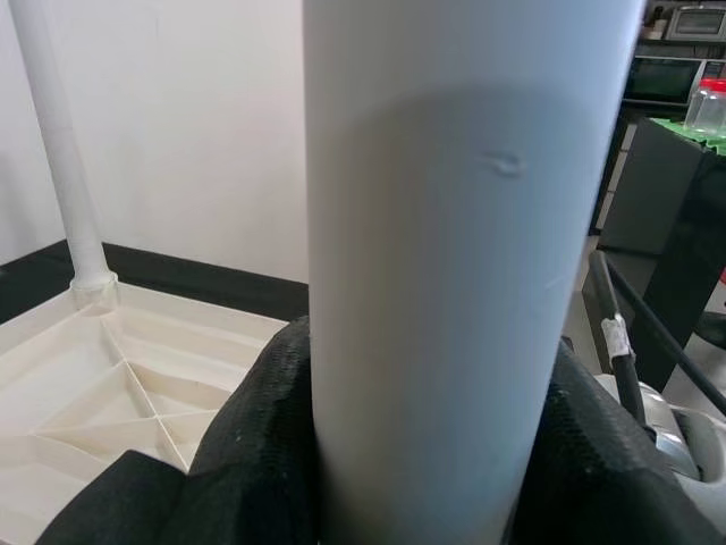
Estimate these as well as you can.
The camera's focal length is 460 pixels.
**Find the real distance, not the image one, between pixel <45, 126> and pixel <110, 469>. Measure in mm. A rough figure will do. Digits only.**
447

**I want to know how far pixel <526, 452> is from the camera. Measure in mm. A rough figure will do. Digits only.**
59

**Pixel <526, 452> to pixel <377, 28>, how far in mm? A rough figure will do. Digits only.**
53

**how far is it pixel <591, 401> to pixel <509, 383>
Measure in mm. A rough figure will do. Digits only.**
18

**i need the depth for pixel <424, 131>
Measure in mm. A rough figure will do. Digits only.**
47

